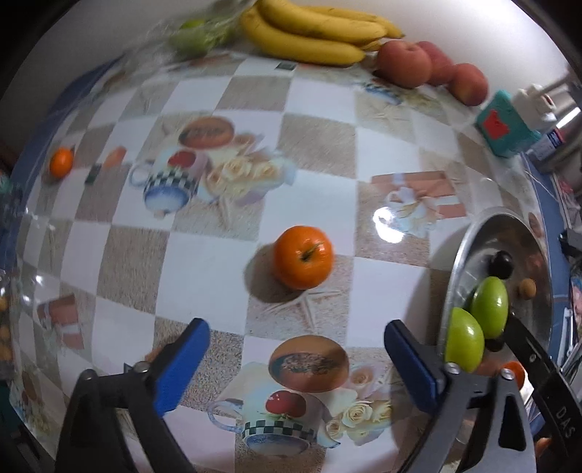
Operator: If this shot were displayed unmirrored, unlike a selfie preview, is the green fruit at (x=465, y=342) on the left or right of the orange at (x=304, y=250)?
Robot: Right
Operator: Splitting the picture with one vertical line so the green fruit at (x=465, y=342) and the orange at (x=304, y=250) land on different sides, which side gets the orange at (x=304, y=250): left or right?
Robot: Left
